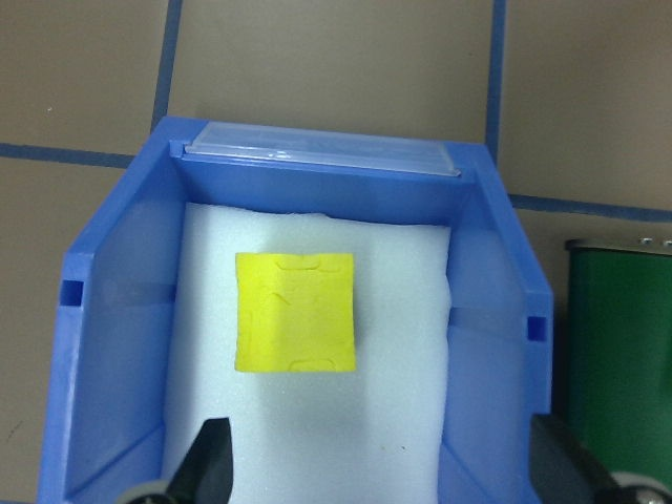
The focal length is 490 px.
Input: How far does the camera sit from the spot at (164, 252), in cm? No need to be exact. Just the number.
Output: 28
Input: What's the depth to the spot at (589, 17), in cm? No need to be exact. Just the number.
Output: 36
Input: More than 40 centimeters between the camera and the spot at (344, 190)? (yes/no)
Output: no
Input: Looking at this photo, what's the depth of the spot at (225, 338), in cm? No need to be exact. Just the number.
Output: 30
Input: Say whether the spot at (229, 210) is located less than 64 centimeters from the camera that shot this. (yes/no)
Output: yes
